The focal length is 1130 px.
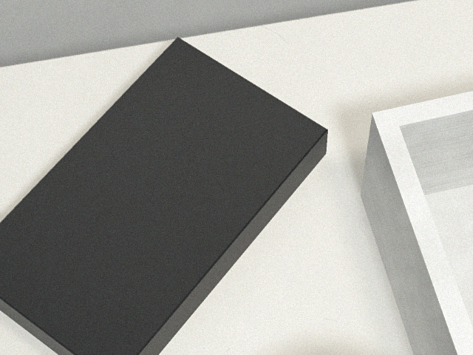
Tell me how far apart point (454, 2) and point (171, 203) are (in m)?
0.201

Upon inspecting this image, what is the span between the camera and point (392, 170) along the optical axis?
0.477 meters

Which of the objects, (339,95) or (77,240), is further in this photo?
(339,95)

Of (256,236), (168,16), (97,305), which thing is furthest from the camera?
(168,16)

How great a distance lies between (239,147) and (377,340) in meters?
0.112

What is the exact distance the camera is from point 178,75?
56.5 centimetres

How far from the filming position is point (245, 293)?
533 millimetres

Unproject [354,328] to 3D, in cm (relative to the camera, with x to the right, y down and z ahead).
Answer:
(5.4, 6.9, 52.3)

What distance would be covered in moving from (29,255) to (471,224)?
0.209 meters

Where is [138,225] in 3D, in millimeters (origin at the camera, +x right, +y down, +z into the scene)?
(-45, 22, 524)

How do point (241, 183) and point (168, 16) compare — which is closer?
point (241, 183)

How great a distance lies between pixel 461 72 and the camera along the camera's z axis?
0.590 metres

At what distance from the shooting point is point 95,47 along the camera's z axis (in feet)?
2.413

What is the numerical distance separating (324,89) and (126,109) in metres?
0.105

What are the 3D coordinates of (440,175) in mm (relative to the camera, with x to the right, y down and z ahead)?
(97, -1, 538)

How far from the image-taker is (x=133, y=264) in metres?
0.514

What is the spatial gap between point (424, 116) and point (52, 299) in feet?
0.602

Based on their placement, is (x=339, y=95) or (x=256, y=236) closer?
(x=256, y=236)

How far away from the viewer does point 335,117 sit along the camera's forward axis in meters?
0.579

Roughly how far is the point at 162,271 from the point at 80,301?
0.039 m

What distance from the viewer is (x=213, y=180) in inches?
21.06

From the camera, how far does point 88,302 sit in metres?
0.506

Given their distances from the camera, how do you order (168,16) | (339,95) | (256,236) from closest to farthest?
(256,236)
(339,95)
(168,16)
